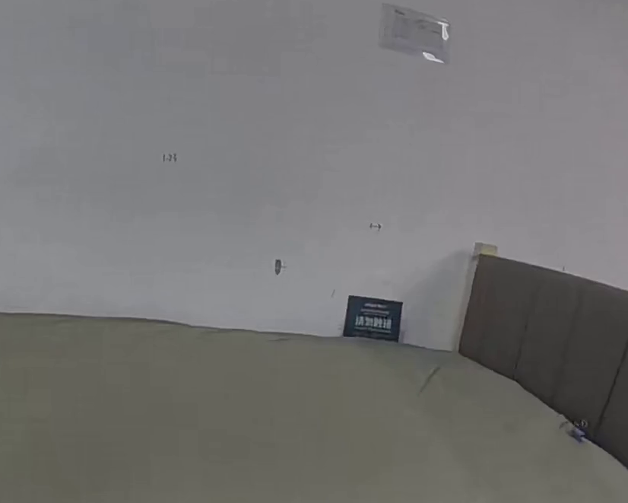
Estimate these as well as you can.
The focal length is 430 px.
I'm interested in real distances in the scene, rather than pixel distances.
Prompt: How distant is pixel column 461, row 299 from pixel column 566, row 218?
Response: 50.6 cm

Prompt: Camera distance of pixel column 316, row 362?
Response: Roughly 94.9 cm from the viewpoint.

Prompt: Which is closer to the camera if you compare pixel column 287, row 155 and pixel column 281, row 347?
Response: Pixel column 281, row 347 is nearer.

